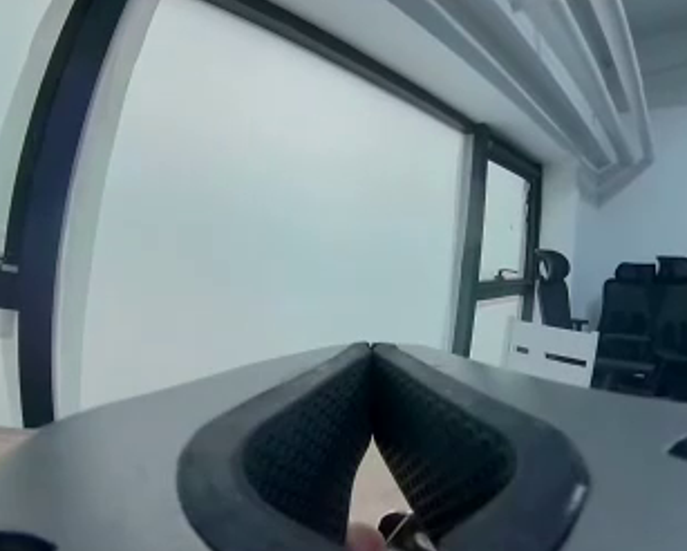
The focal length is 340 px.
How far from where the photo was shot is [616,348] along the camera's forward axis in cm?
188.9

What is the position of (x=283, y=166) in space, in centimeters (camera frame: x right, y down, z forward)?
(-19.0, -32.9, 99.3)

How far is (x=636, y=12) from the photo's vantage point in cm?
166.2

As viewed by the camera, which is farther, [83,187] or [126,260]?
[126,260]

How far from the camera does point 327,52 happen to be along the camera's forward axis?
956 millimetres

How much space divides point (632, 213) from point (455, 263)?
200.5 cm

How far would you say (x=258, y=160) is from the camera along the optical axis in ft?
3.091

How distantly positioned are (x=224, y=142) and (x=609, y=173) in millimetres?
3099

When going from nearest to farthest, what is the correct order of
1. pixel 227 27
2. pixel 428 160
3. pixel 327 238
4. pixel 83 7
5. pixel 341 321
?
pixel 83 7
pixel 227 27
pixel 327 238
pixel 341 321
pixel 428 160

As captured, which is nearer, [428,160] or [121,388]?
[121,388]

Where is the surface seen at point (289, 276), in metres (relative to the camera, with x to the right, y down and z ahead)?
(-0.171, 0.006, 1.087)

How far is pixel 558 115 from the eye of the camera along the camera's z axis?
64.24 inches

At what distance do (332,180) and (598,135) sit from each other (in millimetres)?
2028

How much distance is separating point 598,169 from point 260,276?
9.794ft

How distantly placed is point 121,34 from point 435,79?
1.096 m

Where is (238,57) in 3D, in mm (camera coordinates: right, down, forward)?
(-321, -621, 825)

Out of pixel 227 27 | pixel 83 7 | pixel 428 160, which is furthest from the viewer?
pixel 428 160

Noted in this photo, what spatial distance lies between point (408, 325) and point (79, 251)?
1.222 metres

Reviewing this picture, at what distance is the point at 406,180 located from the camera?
132.6cm

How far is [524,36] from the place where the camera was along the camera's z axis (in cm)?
102.7

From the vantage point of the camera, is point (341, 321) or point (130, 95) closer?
point (130, 95)

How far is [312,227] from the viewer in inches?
43.35

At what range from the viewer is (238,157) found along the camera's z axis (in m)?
0.905
